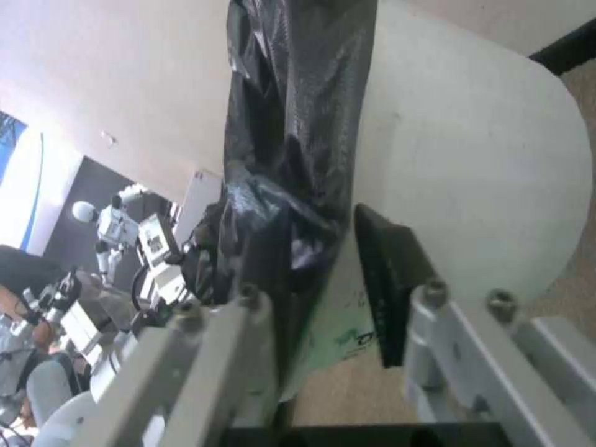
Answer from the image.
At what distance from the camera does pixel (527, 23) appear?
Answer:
48.7 centimeters
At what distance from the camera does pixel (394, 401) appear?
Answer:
59.8 centimeters
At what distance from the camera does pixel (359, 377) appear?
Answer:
69.6 centimeters
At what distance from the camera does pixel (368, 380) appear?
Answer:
66.9 centimeters
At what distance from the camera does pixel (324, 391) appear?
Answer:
77.9 centimeters
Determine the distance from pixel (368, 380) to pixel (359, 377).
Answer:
3.1 centimeters
